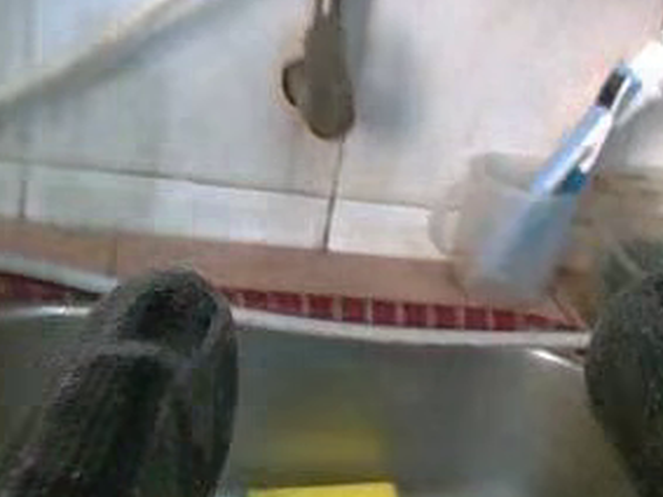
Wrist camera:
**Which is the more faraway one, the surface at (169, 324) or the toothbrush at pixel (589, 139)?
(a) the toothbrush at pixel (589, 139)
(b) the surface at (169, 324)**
(a) the toothbrush at pixel (589, 139)

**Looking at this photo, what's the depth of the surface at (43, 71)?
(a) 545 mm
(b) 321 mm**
(a) 545 mm

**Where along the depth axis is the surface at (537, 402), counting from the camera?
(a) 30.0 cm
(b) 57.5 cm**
(b) 57.5 cm

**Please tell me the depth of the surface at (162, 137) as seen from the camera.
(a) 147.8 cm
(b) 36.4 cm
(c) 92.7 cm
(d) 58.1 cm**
(d) 58.1 cm

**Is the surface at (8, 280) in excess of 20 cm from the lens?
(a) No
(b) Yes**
(b) Yes

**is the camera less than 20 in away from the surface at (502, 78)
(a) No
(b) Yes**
(a) No

